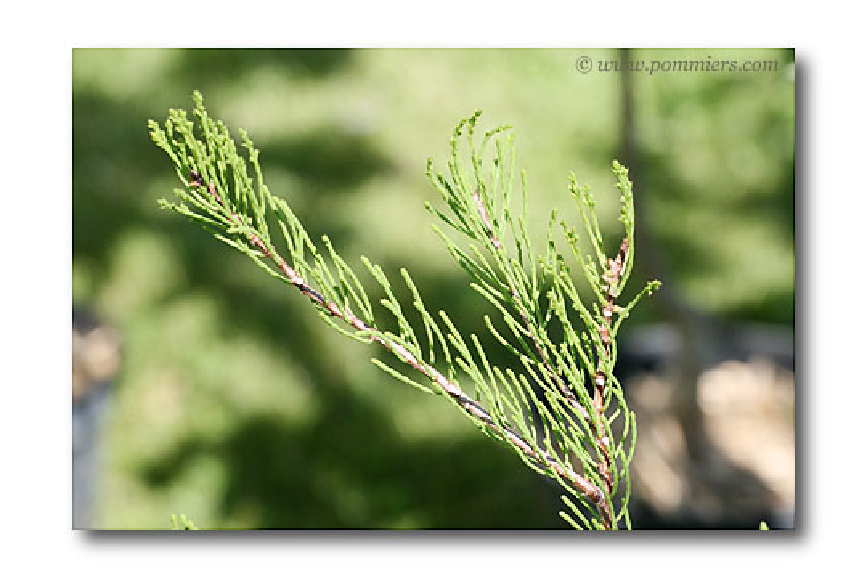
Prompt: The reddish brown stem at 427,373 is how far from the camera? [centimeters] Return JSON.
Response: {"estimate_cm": 36.4}

